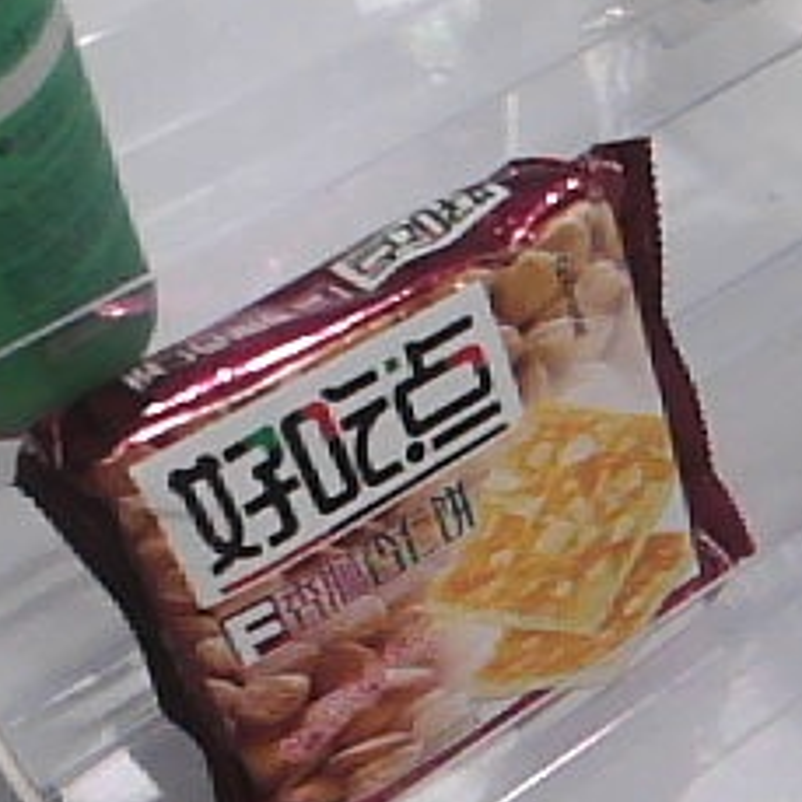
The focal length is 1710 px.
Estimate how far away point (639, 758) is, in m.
0.425
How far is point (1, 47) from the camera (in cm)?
29.4
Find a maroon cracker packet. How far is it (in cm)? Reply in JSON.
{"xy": [379, 513], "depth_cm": 35.2}
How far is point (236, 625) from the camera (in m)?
0.345
